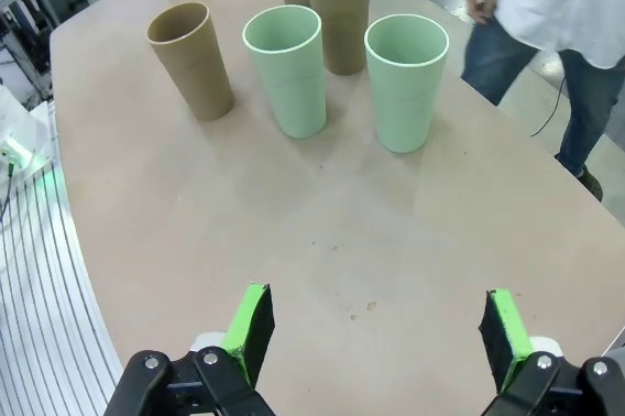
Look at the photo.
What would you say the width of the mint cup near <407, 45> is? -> 7.4 centimetres
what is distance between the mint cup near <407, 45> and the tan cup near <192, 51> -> Estimated: 25.9 centimetres.
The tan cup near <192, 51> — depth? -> The tan cup near <192, 51> sits about 43.8 centimetres away.
